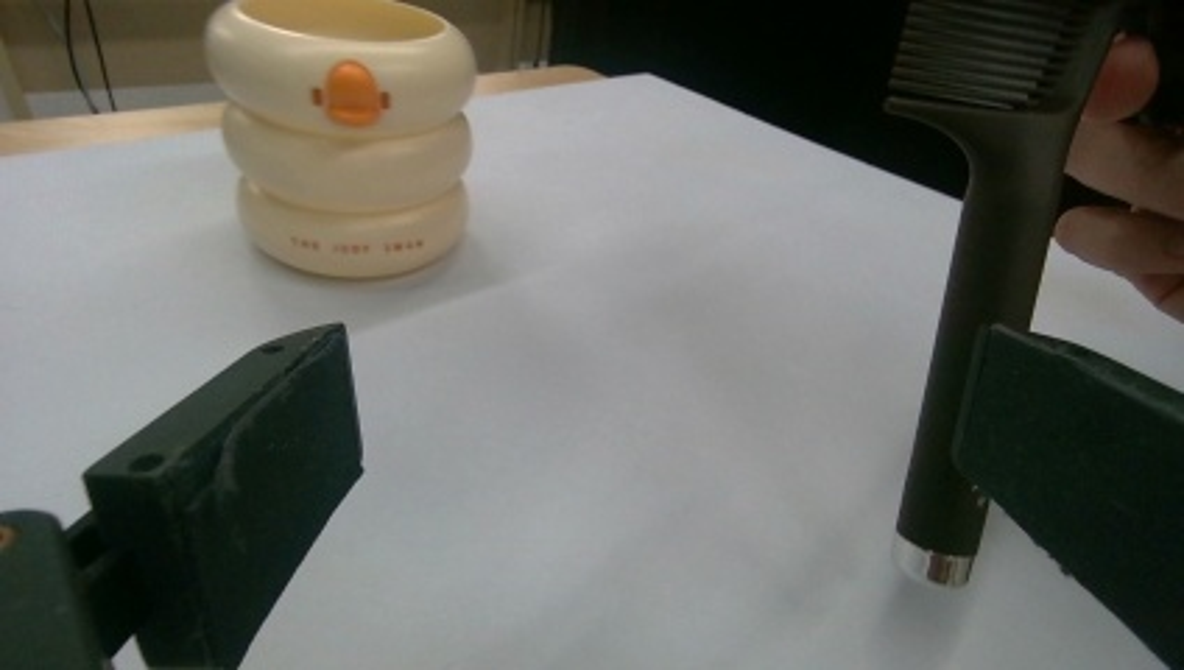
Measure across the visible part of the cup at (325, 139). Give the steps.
Real span: about 9.8 cm
Edges: (224, 139), (470, 139)
Span in the image = 470 - 224 = 246 px
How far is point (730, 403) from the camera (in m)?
0.250
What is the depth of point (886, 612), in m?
0.186
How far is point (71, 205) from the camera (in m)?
0.281
